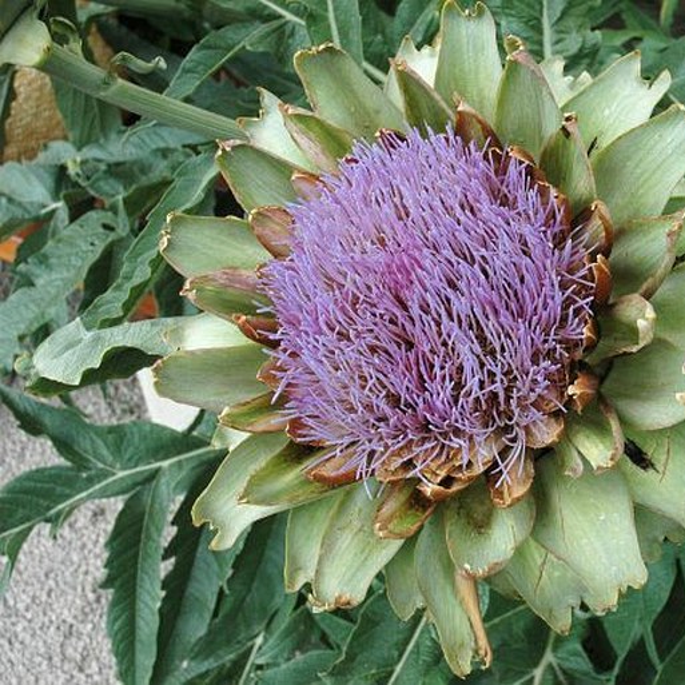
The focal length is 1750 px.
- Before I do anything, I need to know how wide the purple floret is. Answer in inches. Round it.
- ~3 in
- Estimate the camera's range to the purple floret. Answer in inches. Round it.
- ~15 in
